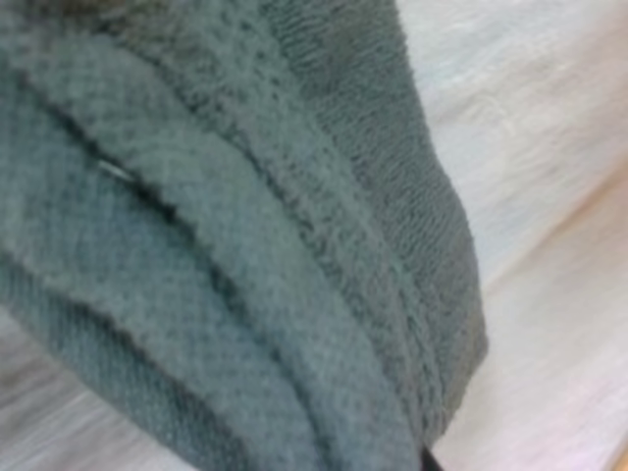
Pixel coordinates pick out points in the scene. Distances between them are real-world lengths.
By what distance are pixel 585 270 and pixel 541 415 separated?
0.064m

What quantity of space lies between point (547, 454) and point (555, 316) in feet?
0.176

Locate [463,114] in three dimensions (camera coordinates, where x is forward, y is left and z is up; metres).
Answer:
(0.198, -0.045, 0.043)

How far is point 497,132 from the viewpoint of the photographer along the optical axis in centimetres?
21.0

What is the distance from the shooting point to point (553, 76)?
23.3 centimetres

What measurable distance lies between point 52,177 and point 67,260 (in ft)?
0.038

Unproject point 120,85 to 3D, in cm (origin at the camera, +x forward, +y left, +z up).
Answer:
(8.7, 3.0, 2.3)

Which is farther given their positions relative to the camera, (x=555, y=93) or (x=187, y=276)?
(x=555, y=93)

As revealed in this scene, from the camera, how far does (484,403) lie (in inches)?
8.20

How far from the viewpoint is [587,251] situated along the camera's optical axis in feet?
0.830

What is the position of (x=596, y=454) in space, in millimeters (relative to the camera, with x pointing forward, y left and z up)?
(260, -116, -90)

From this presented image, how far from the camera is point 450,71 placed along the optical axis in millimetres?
193

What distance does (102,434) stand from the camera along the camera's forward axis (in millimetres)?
97

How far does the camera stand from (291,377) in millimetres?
89

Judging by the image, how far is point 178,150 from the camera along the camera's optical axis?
9.0cm

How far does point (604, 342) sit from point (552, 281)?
52 mm

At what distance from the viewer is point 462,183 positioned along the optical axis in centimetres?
19.8

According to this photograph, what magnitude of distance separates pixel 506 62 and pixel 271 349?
164 millimetres

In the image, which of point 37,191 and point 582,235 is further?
point 582,235

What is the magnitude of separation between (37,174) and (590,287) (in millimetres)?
231
